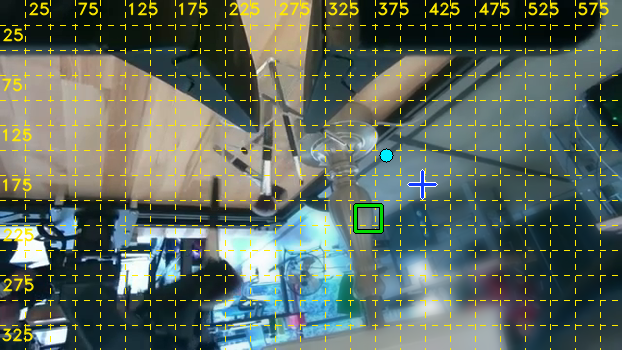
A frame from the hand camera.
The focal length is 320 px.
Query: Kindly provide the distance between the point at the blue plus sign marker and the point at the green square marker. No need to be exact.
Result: About 2.9 m.
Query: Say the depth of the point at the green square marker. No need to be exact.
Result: About 0.4 m.
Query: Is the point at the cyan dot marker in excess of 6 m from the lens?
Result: No.
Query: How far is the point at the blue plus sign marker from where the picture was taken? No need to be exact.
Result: About 3.1 m.
